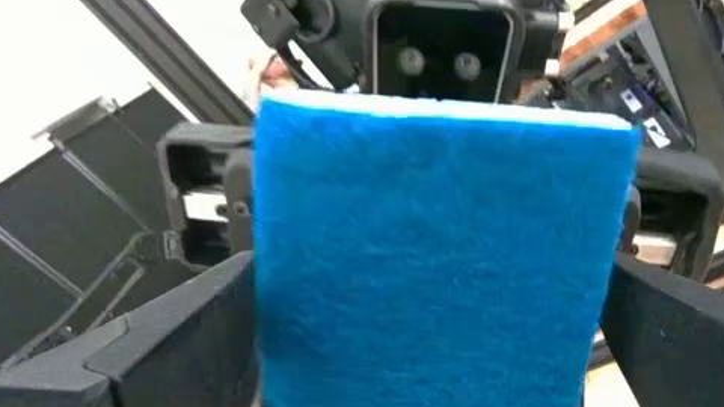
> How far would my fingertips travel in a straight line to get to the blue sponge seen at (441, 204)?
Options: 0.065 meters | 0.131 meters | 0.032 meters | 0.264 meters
0.032 meters
